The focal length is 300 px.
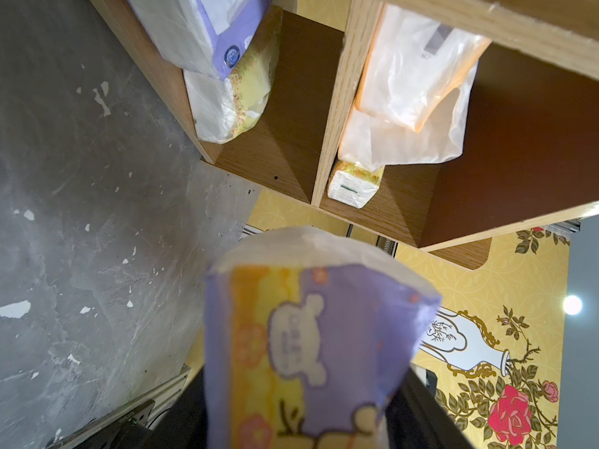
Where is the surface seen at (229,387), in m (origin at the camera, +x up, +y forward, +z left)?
(-0.037, 0.075, 0.017)

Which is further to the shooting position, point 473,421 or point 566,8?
point 473,421

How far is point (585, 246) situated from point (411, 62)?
3.589 feet

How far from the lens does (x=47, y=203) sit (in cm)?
20.5

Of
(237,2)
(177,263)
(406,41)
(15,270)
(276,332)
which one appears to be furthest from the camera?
(177,263)

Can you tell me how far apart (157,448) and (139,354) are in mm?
447

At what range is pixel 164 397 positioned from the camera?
3.05 inches

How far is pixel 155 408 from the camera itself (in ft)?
0.243

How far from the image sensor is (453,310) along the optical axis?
2.806 feet

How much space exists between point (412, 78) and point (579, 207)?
119 mm

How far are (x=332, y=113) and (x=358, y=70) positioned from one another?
33 mm

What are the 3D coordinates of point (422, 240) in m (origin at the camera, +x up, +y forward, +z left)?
(-0.018, 0.382, -0.159)

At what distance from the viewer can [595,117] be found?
176 mm

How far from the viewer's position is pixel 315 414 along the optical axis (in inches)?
2.88

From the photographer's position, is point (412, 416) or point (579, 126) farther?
point (579, 126)

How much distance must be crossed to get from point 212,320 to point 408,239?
352 mm

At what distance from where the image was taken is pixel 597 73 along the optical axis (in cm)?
9.4

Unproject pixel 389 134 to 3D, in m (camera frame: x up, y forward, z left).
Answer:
(0.058, 0.198, -0.061)

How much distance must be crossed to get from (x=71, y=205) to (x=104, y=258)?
0.248ft

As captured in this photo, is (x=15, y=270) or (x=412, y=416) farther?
(x=15, y=270)

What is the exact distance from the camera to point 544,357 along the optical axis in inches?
33.01

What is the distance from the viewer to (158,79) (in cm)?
23.4

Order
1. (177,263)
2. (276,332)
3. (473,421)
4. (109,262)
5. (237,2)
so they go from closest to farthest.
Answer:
(276,332), (237,2), (109,262), (177,263), (473,421)
